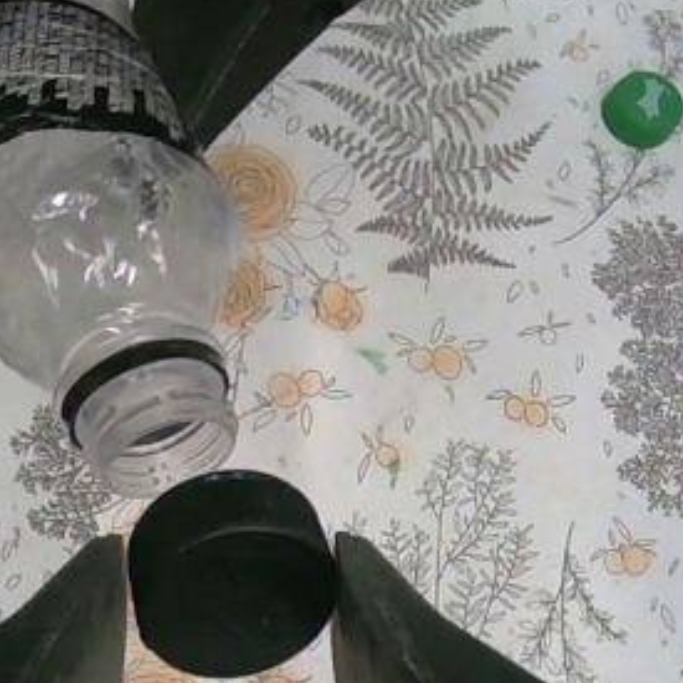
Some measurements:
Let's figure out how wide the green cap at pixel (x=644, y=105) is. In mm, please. 30 millimetres
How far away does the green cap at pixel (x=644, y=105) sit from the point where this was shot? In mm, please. 382 millimetres
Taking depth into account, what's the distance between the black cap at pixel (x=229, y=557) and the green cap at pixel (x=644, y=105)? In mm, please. 323 millimetres
